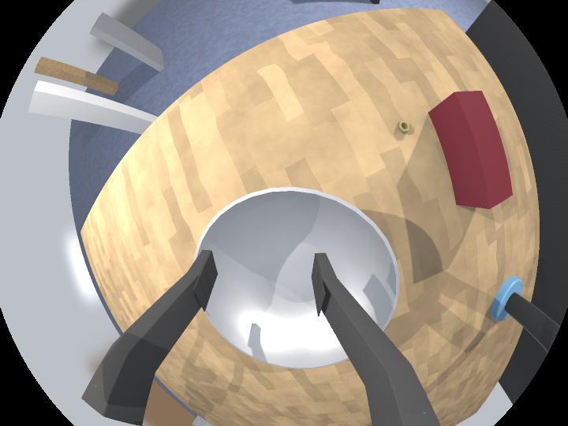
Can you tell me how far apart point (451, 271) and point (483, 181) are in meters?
0.132

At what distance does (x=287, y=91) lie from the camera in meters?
0.193

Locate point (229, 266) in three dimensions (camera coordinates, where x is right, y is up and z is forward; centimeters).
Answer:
(-6.3, -6.2, 20.5)

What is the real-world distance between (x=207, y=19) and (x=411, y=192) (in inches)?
96.34

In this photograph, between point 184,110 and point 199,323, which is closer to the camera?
point 184,110

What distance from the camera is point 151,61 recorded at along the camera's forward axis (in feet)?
3.466

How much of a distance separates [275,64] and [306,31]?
7.8 centimetres

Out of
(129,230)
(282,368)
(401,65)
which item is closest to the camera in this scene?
(401,65)

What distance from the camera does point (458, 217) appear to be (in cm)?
16.3

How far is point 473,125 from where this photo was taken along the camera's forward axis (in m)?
0.098

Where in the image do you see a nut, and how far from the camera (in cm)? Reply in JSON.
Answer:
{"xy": [405, 125], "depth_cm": 16.6}

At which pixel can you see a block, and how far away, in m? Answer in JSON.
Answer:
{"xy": [472, 150], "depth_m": 0.109}

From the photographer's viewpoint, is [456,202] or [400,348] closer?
[456,202]

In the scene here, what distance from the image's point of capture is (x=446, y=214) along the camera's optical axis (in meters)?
0.168

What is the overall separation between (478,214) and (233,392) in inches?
22.98

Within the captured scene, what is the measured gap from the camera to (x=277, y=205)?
0.578 ft

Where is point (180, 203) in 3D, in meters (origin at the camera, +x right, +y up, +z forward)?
(-0.149, 0.014, 0.239)

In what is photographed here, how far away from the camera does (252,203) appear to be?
16.5 centimetres

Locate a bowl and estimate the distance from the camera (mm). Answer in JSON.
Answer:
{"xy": [279, 270], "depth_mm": 214}

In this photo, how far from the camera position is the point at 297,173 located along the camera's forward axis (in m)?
0.202
